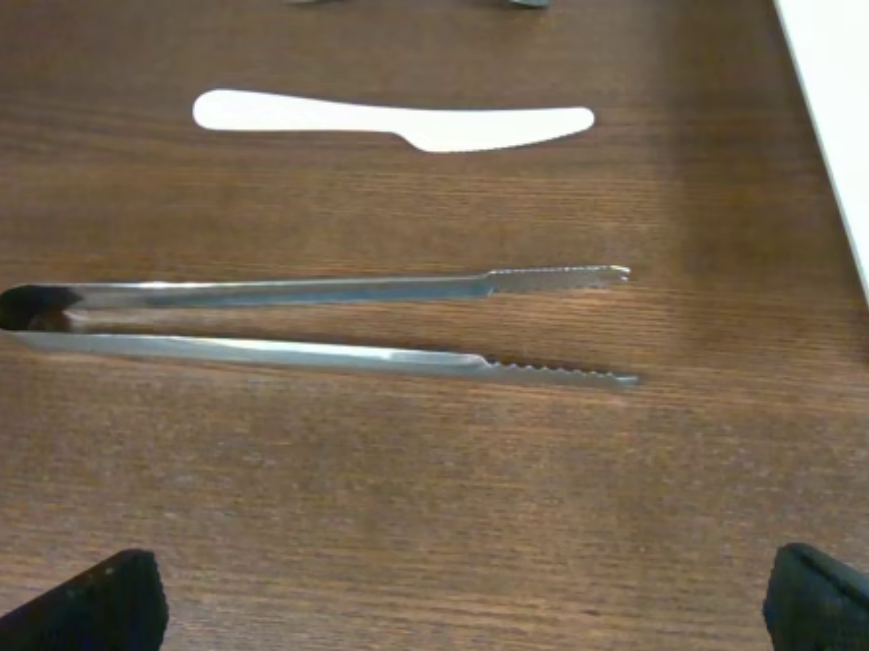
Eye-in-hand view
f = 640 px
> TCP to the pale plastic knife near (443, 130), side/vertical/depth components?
left: 0.011 m; up: 0.039 m; forward: 0.210 m
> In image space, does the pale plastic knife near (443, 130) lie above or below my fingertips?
above
